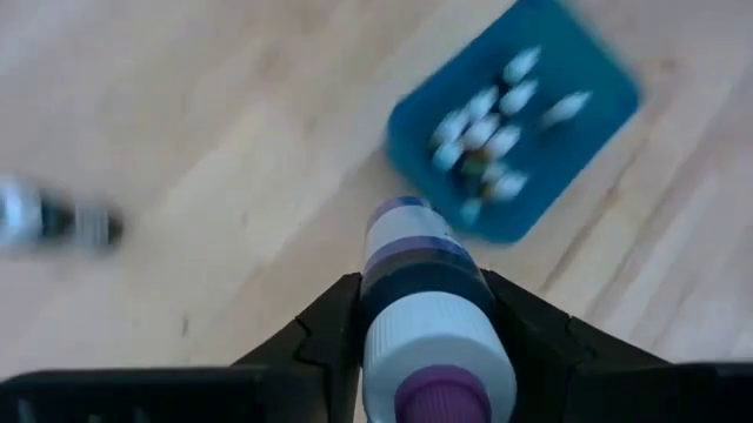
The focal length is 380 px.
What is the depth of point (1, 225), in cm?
21.3
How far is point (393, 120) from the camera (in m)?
0.318
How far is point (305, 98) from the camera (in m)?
0.326
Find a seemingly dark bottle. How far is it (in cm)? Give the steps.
Pixel: (426, 308)
Edge pixels: (360, 312), (493, 308)
Size in pixels = √((493 - 360)² + (312 - 308)²) = 133 px
Real size ≈ 2.9 cm
Depth = focal length × real size / size in pixels = 380 × 2.9 / 133 = 8.3 cm
